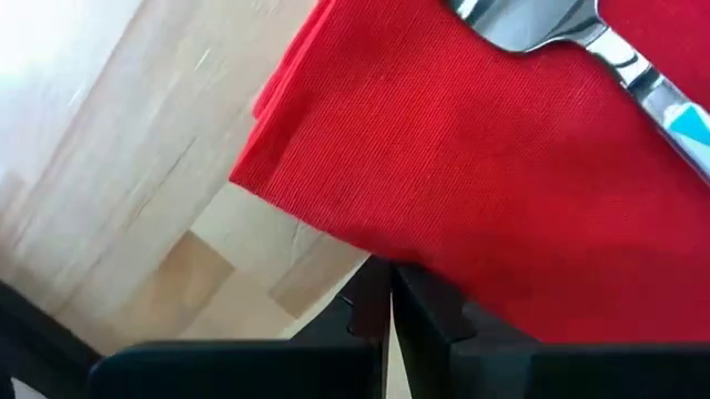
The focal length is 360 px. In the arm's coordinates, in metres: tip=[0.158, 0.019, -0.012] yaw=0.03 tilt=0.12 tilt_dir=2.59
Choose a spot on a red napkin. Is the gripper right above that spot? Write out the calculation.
Red napkin: at (472, 156)
Going straight down, the gripper lands at: (391, 266)
Error right in the image: about 0.020 m
Error up in the image: about 0.034 m
Image right, in the arm's axes = (cos(yaw), sin(yaw)) = (cos(0.03), sin(0.03)) = (1.000, 0.030)
Image up, in the arm's axes = (-sin(yaw), cos(yaw)) = (-0.030, 1.000)
Move = error right * image right + error up * image up = 0.020 * (1.000, 0.030) + 0.034 * (-0.030, 1.000) = (0.019, 0.035) m
New position = tip + move = (0.158, 0.019) + (0.019, 0.035) = (0.177, 0.054) m
Length of the move = sqrt(0.019^2 + 0.035^2) = 0.040 m
Lined up (within 0.02 m)? 0.040 >= 0.02, so no
